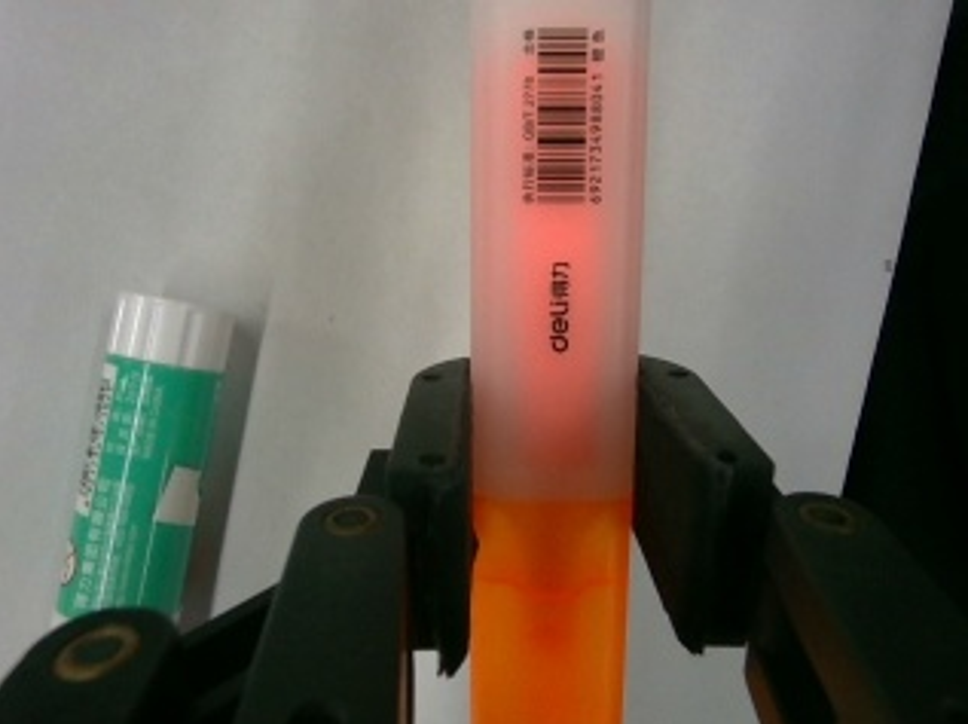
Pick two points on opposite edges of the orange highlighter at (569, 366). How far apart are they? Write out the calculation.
Real size ≈ 2.0 cm
Endpoints: (470, 365), (635, 367)
Size in the image = √((635 - 470)² + (367 - 365)²) = 165 px
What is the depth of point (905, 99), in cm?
17.8
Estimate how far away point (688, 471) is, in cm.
7.3
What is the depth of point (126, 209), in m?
0.162
